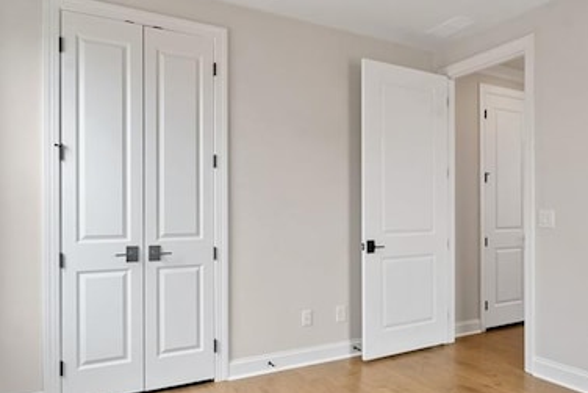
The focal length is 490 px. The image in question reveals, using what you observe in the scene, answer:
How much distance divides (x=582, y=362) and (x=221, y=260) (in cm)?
260

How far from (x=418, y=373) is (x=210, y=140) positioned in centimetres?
229

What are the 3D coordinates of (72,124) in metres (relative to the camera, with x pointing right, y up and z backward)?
(-1.32, 0.43, -3.32)

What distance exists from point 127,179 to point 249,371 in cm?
159

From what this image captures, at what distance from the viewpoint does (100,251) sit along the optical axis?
132 inches

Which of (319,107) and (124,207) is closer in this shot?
(124,207)

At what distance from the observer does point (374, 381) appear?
3.42 meters

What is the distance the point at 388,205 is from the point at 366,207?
8.7 inches

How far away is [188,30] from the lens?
3.67 m

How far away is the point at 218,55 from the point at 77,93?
954mm

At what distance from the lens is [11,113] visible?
3.20 meters

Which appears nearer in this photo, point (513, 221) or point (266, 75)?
point (266, 75)

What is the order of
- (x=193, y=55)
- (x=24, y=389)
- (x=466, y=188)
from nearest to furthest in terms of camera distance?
(x=24, y=389)
(x=193, y=55)
(x=466, y=188)

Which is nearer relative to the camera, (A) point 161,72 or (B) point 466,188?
(A) point 161,72

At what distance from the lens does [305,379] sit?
3.54 metres

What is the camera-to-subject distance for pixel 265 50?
3.91m

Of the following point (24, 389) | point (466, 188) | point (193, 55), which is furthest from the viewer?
point (466, 188)

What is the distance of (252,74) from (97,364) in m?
2.25

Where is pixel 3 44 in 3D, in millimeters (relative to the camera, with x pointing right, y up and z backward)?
(-1621, 851, -3209)

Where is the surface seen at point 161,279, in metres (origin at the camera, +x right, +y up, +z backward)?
(-0.87, -0.57, -3.48)

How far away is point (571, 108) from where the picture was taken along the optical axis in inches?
126

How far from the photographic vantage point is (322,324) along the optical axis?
4.00m

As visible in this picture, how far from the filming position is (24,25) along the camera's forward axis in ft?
10.7
